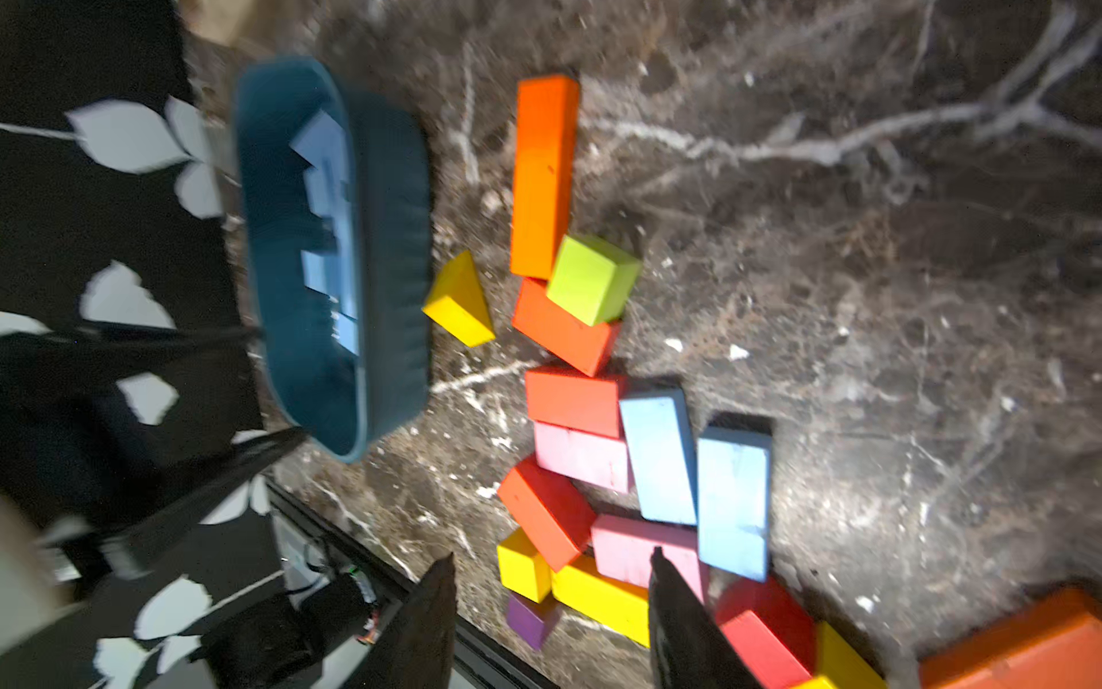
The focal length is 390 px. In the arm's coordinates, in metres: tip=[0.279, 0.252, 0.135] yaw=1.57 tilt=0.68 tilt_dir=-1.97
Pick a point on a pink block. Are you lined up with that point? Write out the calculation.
Pink block: pixel (579, 455)
Where the gripper would land, going straight down: (696, 420)
Error right in the picture ≈ -0.059 m
Error up in the picture ≈ -0.030 m
Picture right, in the arm's axes = (cos(yaw), sin(yaw)) = (cos(1.57), sin(1.57)) = (0.001, 1.000)
Picture up, in the arm's axes = (-sin(yaw), cos(yaw)) = (-1.000, 0.001)
Move = error right × picture right + error up × picture up = -0.059 × (0.001, 1.000) + (-0.030) × (-1.000, 0.001) = (0.030, -0.059) m
New position = tip + move = (0.279, 0.252) + (0.030, -0.059) = (0.309, 0.193) m
Distance to move = √(0.030² + (-0.059)²) = 0.066 m
Lined up (within 0.02 m)? 0.066 ≥ 0.02, so no
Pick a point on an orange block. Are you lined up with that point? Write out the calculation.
Orange block: pixel (548, 94)
Where the gripper would land, going straight down: (696, 420)
Error right in the picture ≈ -0.076 m
Error up in the picture ≈ 0.145 m
Picture right, in the arm's axes = (cos(yaw), sin(yaw)) = (cos(1.57), sin(1.57)) = (0.001, 1.000)
Picture up, in the arm's axes = (-sin(yaw), cos(yaw)) = (-1.000, 0.001)
Move = error right × picture right + error up × picture up = -0.076 × (0.001, 1.000) + 0.145 × (-1.000, 0.001) = (-0.145, -0.076) m
New position = tip + move = (0.279, 0.252) + (-0.145, -0.076) = (0.134, 0.176) m
Distance to move = √((-0.145)² + (-0.076)²) = 0.164 m
Lined up (within 0.02 m)? 0.164 ≥ 0.02, so no
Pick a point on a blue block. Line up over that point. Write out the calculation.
Blue block: pixel (652, 412)
Where the gripper would land, going straight down: (696, 420)
Error right in the picture ≈ -0.017 m
Error up in the picture ≈ 0.003 m
Picture right, in the arm's axes = (cos(yaw), sin(yaw)) = (cos(1.57), sin(1.57)) = (0.001, 1.000)
Picture up, in the arm's axes = (-sin(yaw), cos(yaw)) = (-1.000, 0.001)
Move = error right × picture right + error up × picture up = -0.017 × (0.001, 1.000) + 0.003 × (-1.000, 0.001) = (-0.003, -0.017) m
New position = tip + move = (0.279, 0.252) + (-0.003, -0.017) = (0.276, 0.235) m
Distance to move = √((-0.003)² + (-0.017)²) = 0.017 m
Already lined up (within 0.02 m)? 0.017 < 0.02, so yes
